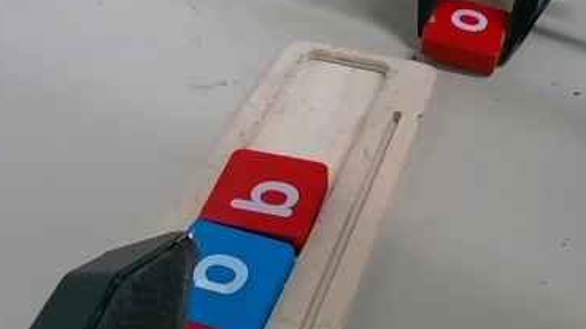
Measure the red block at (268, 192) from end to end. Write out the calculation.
True span ≈ 3.2 cm
Opposite edges: (219, 176), (318, 210)
Span in pixels = √((318 − 219)² + (210 − 176)²) = 105 px
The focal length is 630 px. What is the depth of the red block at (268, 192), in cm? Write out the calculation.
Depth = focal length × true span ÷ span in pixels = 630 × 3.2 ÷ 105 = 19.2 cm
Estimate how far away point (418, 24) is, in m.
0.257
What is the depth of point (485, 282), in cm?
17.7
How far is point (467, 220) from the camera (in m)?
0.194
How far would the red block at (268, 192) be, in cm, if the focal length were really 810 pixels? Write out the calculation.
Depth = focal length × true span ÷ span in pixels = 810 × 3.2 ÷ 105 = 24.7 cm
